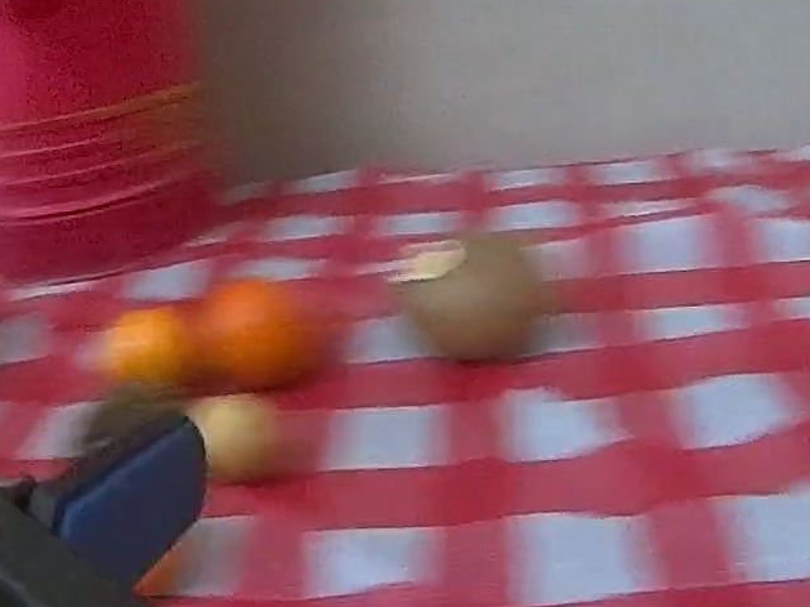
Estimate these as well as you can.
Would sliding the orange fruit at (253, 338) leftward in the image start closing the horizontal gap to the small tan round fruit at (474, 298)?
no
The gripper is over the small tan round fruit at (474, 298) and must go to the orange fruit at (253, 338). Which way across the image should it move, left or right?
left
